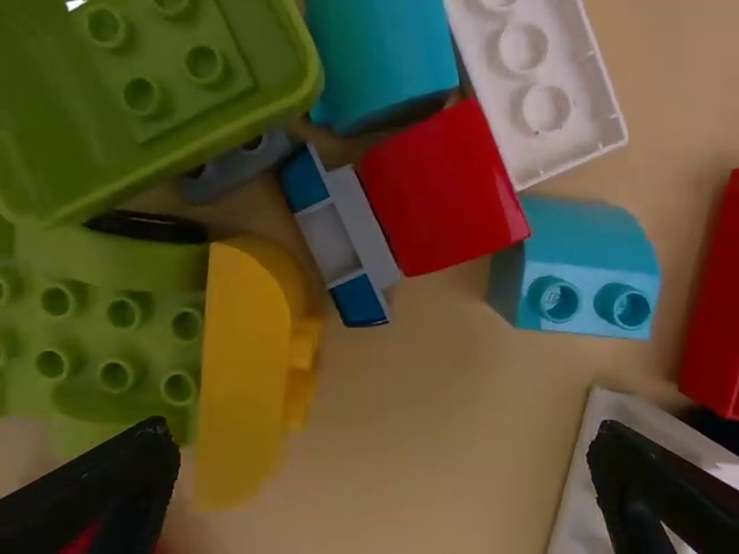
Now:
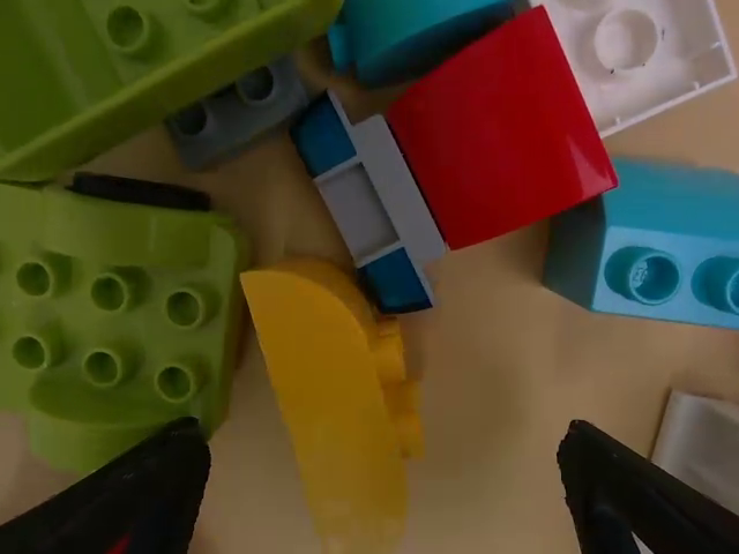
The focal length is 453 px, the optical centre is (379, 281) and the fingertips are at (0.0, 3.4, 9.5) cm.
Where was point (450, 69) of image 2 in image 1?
[405, 139]
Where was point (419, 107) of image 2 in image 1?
[380, 166]
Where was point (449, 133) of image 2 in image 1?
[404, 186]
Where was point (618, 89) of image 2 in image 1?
[542, 145]
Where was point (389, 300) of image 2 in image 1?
[352, 316]
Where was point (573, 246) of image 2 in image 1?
[505, 274]
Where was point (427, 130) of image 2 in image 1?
[387, 183]
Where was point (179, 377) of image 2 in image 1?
[182, 383]
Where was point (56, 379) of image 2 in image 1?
[74, 386]
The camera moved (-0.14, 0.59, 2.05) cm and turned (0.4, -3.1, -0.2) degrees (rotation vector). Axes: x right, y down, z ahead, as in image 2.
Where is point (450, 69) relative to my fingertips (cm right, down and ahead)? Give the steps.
In image 1: (405, 139)
Lens distortion: small
With the camera's turn undone = (405, 139) rotated by (-0.4, 3.1, 0.2) degrees = (430, 142)
Disparity in y = 142 - 69 = 73 px
Pixels from centre = 142 - 281 = -139 px
Depth = (focal length * move down - pixels from centre * move ahead) / disparity = (453 * 0.59 - (-139) * 2.05) / 73 = (267.27 - (-284.95)) / 73 = 552.22 / 73 = 7.6 cm
Right of the camera = (x - centre x) * depth / focal length = (450 - 379) * 7.6 / 453 = 1.2 cm
Down from the camera = (y - centre y) * depth / focal length = (69 - 281) * 7.6 / 453 = -3.6 cm
From the fingertips = (right, down, depth) - fingertips = (1.2, -3.6, 7.6) - (0.0, 3.4, 9.5) = (1.2, -7.0, -1.9) cm
Between the fingers? no
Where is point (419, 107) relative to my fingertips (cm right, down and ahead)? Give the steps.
In image 1: (380, 166)
Lens distortion: small
With the camera's turn undone = (380, 166) rotated by (-0.4, 3.1, 0.2) degrees = (405, 169)
Disparity in y = 169 - 107 = 62 px
Pixels from centre = 169 - 281 = -112 px
Depth = (focal length * move down - pixels from centre * move ahead) / disparity = (453 * 0.59 - (-112) * 2.05) / 62 = (267.27 - (-229.6)) / 62 = 496.87 / 62 = 8.0 cm
Right of the camera = (x - centre x) * depth / focal length = (419 - 379) * 8.0 / 453 = 0.7 cm
Down from the camera = (y - centre y) * depth / focal length = (107 - 281) * 8.0 / 453 = -3.1 cm
From the fingertips = (right, down, depth) - fingertips = (0.7, -3.1, 8.0) - (0.0, 3.4, 9.5) = (0.7, -6.5, -1.5) cm
Between the fingers? no
